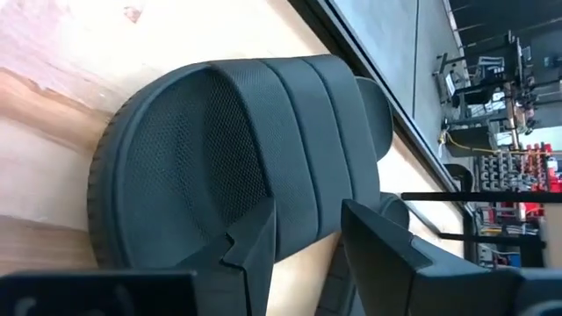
Range to the point at 227,138 (centimeters)? A rough figure will do.
about 11 centimeters

Give the depth of the point at 206,155 relative to the camera. [centimeters] A rough figure will do.
about 12 centimeters

quick check: the point at 104,222 or the point at 474,147 closer to cam?
the point at 104,222

camera to the point at 70,28 distance pls
[centimeters] A rough figure will do.
about 11 centimeters

Which is the more faraway one, the point at 179,298 or the point at 167,187?
the point at 167,187

